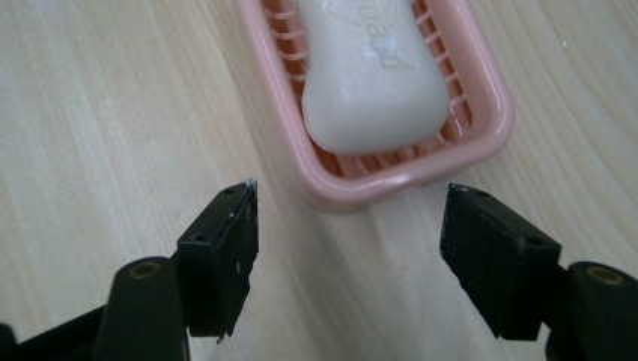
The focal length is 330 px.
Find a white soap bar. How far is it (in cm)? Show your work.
Location: (375, 101)
Endpoints: (307, 78), (439, 71)
Apparent size = √((439 - 307)² + (78 - 71)²) = 132 px
True size ≈ 4.4 cm
Depth = focal length · true size / apparent size = 330 · 4.4 / 132 = 11.0 cm
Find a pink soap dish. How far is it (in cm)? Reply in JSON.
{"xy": [346, 182], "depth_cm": 11.4}
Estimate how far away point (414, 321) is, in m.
0.14
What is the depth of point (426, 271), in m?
0.14
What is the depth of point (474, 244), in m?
0.08
